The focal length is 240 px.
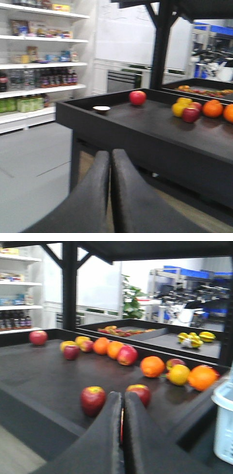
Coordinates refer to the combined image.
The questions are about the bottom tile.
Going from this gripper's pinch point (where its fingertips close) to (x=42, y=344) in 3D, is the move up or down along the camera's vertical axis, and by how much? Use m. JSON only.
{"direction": "up", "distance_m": 0.104}

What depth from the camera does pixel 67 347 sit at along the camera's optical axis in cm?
117.3

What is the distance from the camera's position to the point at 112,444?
0.243 feet

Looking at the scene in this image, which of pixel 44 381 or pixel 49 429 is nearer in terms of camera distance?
pixel 49 429

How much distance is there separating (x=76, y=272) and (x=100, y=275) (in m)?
0.747

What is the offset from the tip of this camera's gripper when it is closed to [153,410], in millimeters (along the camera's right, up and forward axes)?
(109, -135, 610)

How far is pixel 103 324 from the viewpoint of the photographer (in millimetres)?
1977

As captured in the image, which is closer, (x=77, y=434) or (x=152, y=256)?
(x=77, y=434)

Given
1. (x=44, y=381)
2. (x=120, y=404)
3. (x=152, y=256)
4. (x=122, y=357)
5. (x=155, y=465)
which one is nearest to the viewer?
(x=155, y=465)

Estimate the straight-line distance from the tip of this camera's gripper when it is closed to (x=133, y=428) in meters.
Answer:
0.037

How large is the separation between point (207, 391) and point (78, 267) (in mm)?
1225

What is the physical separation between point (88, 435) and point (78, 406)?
26.88 inches

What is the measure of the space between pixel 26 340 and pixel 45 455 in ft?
3.371

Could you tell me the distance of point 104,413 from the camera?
0.309ft

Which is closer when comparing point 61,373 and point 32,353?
point 61,373

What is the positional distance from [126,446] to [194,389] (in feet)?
2.816

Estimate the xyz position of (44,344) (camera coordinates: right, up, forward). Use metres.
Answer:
(-0.431, 0.078, 1.462)

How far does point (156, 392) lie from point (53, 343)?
86.2 cm

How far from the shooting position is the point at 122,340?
1.397 meters

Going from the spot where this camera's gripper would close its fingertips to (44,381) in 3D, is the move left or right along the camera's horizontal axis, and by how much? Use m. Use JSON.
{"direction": "left", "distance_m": 0.275}

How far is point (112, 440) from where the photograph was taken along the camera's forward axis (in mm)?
76

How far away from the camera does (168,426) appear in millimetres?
535

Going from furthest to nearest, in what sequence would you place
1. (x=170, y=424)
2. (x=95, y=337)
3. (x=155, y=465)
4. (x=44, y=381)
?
(x=95, y=337) > (x=44, y=381) > (x=170, y=424) > (x=155, y=465)

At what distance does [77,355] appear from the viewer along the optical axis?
3.971 feet

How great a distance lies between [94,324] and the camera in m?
1.902

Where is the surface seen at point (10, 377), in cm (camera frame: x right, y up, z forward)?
(-41.0, -7.6, 95.2)

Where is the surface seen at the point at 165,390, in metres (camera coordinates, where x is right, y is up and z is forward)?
(0.180, -0.121, 0.882)
